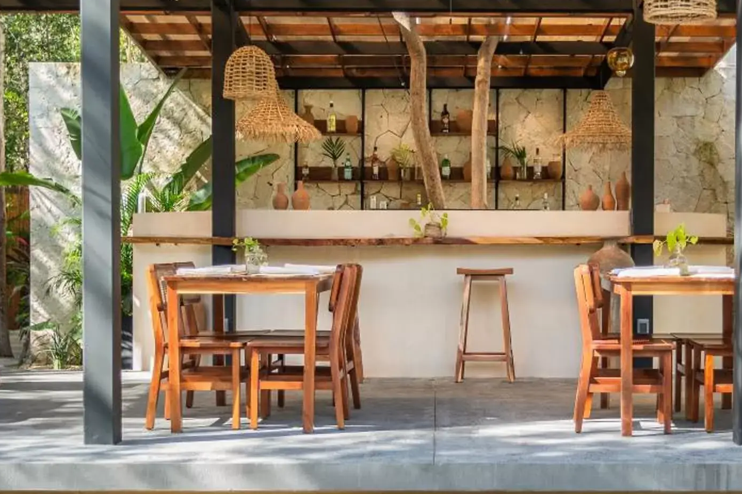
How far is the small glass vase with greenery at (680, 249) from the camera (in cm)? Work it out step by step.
Endpoints: (684, 226), (674, 268)
Real size ≈ 24.7 cm
Apparent size = sqrt((684 - 674)^2 + (268 - 226)^2) = 43 px
Focal length ≈ 1290 px
Distance = focal length * real size / apparent size = 1290 * 24.7 / 43 = 741.0 cm
